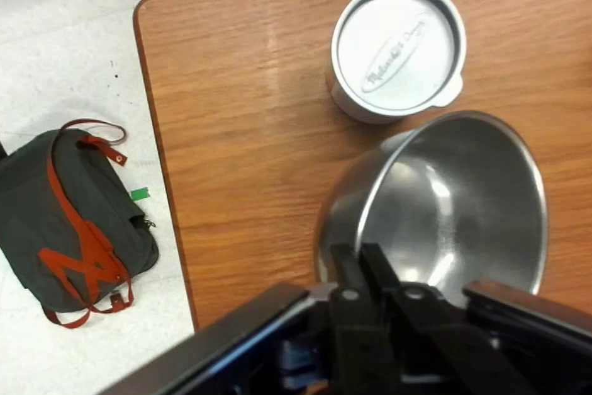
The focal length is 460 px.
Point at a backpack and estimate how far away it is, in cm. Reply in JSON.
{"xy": [50, 208], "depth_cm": 96.6}
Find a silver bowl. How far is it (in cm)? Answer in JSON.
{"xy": [436, 197], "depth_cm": 22.7}
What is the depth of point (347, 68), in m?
0.238
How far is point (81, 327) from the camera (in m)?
1.118
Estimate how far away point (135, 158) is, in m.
1.045
